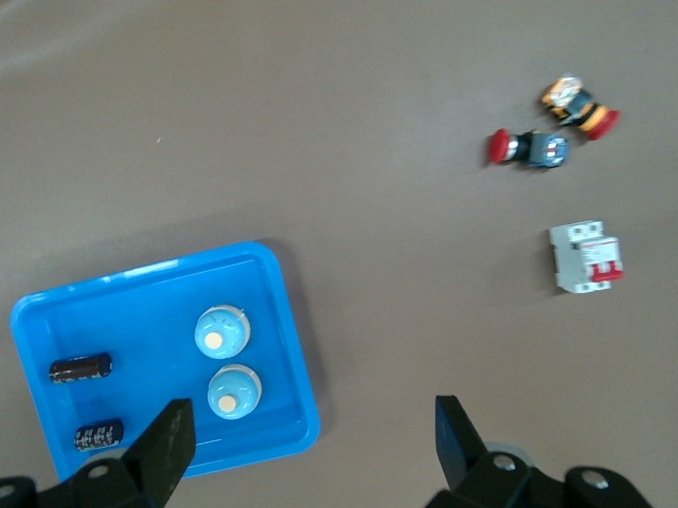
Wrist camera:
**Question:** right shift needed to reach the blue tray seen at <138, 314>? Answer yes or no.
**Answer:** no

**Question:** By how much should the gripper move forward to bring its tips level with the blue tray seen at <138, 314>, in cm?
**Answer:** 34.2 centimetres

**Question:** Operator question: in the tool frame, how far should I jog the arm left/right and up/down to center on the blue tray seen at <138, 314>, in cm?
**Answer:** 23.9 centimetres left / 5.4 centimetres down

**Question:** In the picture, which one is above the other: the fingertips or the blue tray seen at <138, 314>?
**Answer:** the blue tray seen at <138, 314>

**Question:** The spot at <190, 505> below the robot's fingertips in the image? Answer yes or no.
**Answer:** yes

